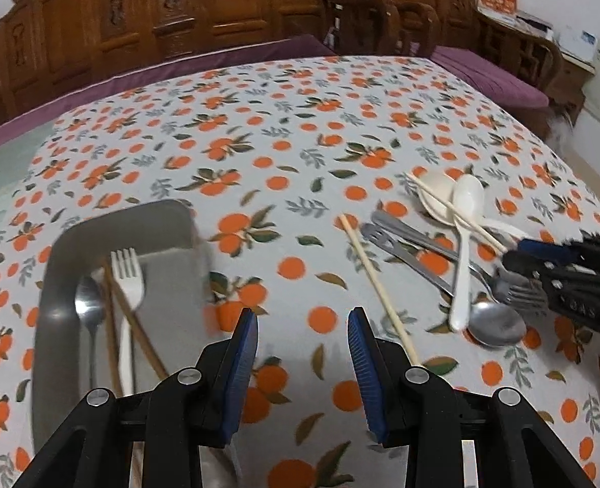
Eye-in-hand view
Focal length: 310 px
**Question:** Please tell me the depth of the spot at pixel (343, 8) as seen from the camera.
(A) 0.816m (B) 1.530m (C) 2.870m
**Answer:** A

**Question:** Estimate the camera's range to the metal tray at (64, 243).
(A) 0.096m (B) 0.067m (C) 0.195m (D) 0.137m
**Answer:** C

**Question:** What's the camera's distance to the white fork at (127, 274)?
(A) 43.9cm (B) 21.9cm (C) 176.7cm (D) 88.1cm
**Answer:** B

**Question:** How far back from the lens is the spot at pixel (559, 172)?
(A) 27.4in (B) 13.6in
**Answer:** B

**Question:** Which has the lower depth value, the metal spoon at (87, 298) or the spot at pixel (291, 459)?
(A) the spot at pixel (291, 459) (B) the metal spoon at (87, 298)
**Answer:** A

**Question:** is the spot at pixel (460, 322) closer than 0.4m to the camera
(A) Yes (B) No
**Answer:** A

